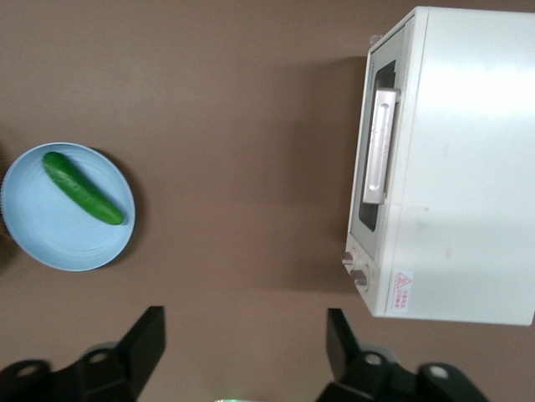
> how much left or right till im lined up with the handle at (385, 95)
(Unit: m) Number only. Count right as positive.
0.138
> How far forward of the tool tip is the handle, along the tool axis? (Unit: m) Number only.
0.229
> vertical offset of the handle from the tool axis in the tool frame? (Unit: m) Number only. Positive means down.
-0.145
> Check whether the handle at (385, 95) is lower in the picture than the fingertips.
no
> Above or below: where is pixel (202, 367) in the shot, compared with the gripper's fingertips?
below
